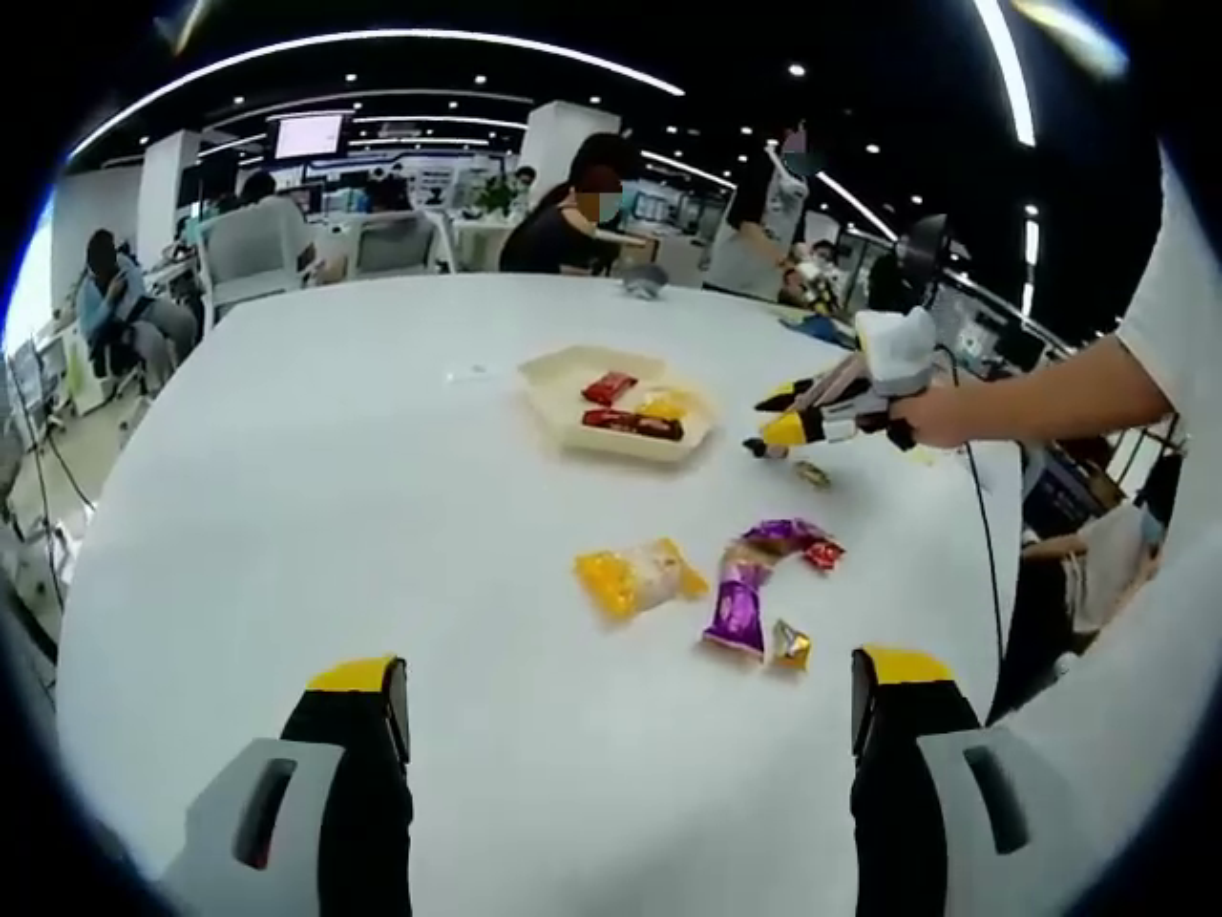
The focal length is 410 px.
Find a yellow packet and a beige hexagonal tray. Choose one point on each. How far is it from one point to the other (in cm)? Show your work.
Yellow packet: at (631, 581), depth ≈ 23.0 cm
Beige hexagonal tray: at (558, 377), depth ≈ 44.3 cm
Difference across the image ≈ 18.5 cm
Depth difference = 44.3 - 23.0 = 21.3 cm
Distance = √(difference across the image² + depth difference²) = √(18.5² + 21.3²) = 28.2 cm
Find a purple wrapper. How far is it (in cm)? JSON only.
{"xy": [736, 629], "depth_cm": 21.7}
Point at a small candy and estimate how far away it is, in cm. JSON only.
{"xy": [791, 644], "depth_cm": 21.8}
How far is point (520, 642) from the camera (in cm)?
19.8
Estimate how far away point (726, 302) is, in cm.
116.3
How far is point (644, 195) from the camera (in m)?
4.606
